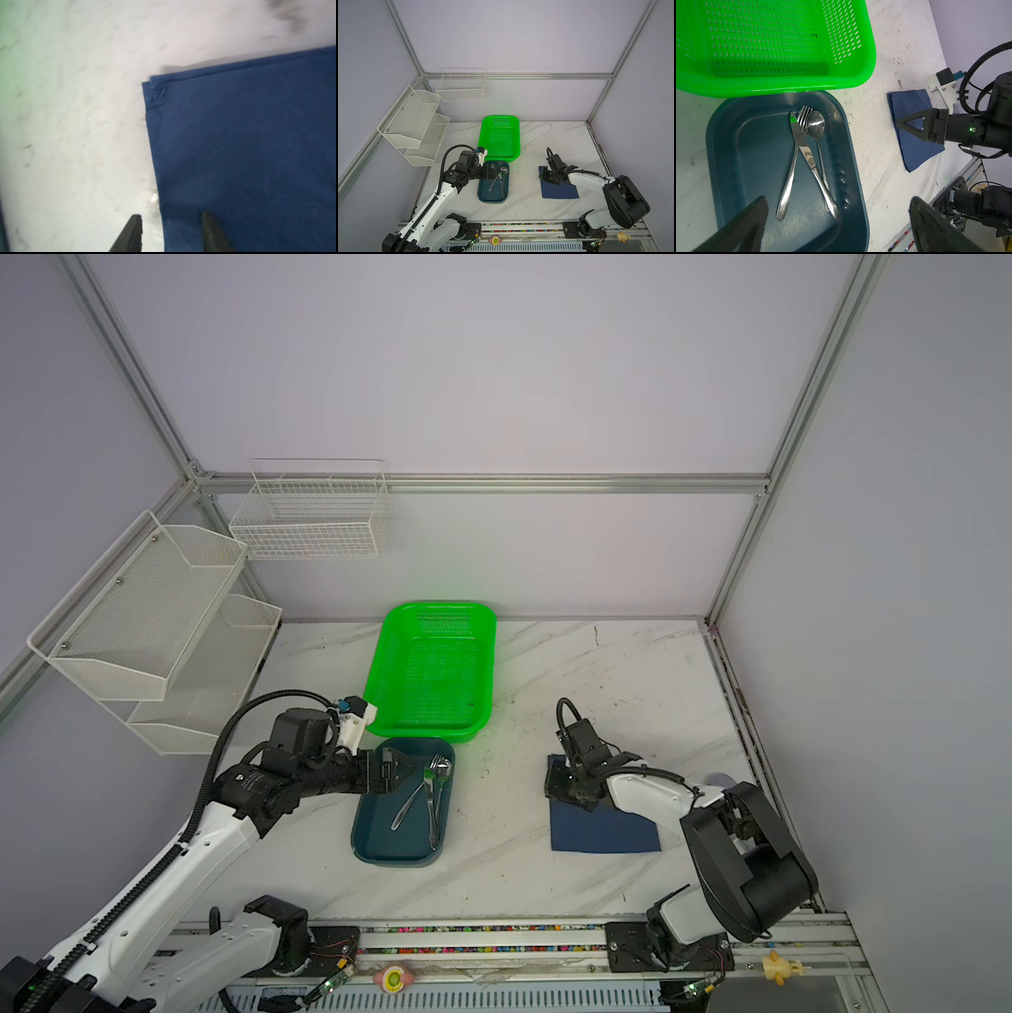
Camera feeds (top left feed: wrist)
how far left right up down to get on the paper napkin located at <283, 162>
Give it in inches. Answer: right by 2.1 inches and up by 1.6 inches
